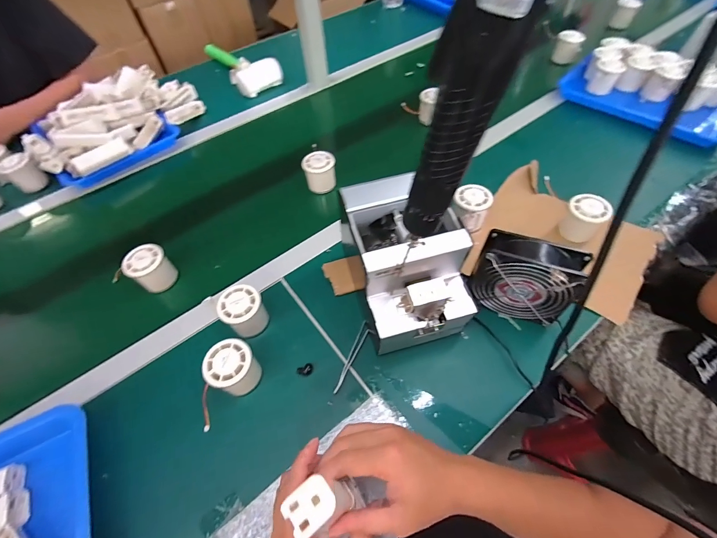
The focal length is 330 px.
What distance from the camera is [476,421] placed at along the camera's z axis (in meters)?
0.403

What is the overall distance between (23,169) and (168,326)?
51.0cm

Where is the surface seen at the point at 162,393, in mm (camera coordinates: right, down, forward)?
(-264, 168, 435)

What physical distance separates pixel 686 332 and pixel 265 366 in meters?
0.734

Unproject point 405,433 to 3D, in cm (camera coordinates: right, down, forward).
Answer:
(4.5, 15.8, 31.6)

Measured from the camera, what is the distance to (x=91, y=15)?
1719mm

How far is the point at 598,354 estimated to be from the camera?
66.0cm

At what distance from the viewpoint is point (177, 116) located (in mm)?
735

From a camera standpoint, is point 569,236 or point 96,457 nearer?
point 96,457

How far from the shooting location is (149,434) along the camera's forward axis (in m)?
0.404

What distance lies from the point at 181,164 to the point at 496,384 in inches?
32.11

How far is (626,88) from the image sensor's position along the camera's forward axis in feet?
2.561

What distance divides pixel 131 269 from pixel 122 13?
2.123 meters

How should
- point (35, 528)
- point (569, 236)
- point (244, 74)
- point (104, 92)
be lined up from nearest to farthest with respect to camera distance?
point (35, 528)
point (569, 236)
point (104, 92)
point (244, 74)

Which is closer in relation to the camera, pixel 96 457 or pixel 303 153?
pixel 96 457

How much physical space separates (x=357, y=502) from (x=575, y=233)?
1.695ft

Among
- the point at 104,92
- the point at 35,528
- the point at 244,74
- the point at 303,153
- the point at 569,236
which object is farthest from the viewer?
the point at 244,74

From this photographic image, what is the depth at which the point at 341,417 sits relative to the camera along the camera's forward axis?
0.417 meters

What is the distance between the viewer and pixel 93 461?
1.211ft

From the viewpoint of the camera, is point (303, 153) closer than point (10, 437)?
No

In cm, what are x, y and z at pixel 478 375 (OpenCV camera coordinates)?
(15.6, 14.0, 43.2)

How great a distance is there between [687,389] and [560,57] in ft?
2.673

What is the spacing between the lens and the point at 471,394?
16.52 inches
